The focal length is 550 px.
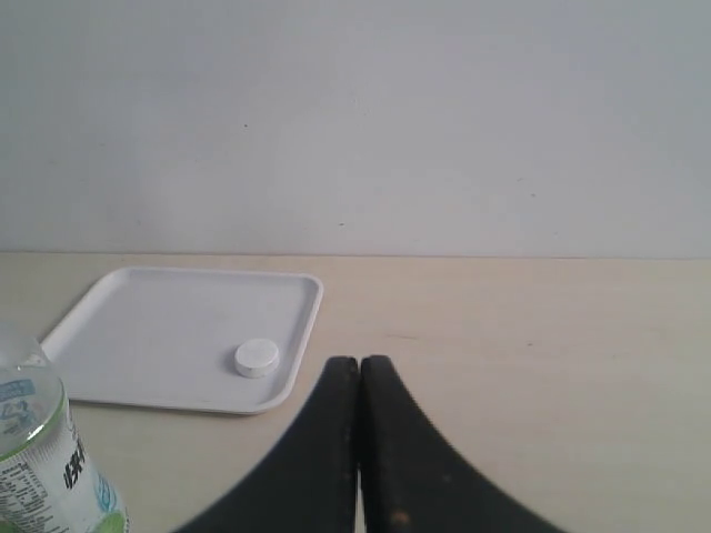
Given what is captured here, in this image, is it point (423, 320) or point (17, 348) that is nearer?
point (17, 348)

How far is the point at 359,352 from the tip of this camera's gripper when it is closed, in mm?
404

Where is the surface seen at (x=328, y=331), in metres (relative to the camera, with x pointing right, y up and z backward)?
(-0.025, -0.086, -0.547)

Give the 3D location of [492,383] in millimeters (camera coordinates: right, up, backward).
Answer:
(120, -120, -476)

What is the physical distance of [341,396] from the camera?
96mm

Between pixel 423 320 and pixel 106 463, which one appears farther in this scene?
pixel 423 320

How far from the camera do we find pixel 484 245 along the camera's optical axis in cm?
63.2

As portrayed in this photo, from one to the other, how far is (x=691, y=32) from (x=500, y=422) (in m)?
0.38

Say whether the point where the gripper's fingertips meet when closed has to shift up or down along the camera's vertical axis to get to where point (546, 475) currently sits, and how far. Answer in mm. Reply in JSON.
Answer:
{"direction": "down", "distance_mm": 133}

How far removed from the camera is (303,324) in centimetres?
55.2

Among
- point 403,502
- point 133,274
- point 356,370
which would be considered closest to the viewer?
point 403,502

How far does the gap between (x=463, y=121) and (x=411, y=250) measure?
6.58 inches

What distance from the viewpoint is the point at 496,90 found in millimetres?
532

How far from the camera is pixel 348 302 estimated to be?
584mm

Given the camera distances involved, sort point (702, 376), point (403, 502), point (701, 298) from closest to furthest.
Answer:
point (403, 502)
point (702, 376)
point (701, 298)

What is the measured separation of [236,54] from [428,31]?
0.619 ft

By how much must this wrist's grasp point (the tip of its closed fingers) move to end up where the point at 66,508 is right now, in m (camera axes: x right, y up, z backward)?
(-0.166, -0.116, -0.195)

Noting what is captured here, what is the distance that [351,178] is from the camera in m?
0.60

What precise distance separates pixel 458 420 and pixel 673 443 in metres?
0.16

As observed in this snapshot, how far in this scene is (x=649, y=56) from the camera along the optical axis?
49.9 centimetres

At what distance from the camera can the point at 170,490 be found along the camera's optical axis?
41.0cm

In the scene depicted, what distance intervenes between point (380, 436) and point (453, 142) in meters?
0.51

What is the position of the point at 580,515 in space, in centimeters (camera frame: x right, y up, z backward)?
(15.3, -18.3, -37.4)

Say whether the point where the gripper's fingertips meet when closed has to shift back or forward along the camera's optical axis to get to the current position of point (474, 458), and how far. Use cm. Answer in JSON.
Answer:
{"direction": "forward", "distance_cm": 29.6}

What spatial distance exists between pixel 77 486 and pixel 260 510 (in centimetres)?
31.6

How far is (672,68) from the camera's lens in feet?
1.65

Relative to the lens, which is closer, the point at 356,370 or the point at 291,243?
the point at 356,370
